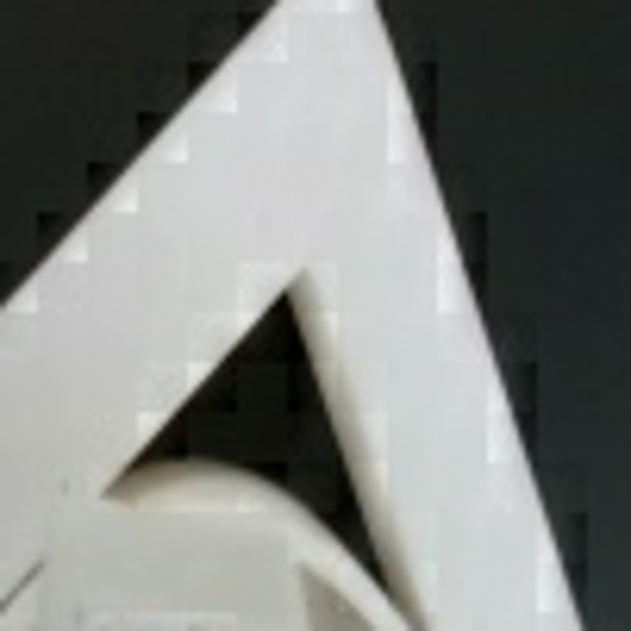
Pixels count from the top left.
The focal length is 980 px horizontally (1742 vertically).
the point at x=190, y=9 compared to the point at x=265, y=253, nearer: point at x=265, y=253
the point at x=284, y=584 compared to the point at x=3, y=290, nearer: point at x=284, y=584
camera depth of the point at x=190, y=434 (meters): 0.17
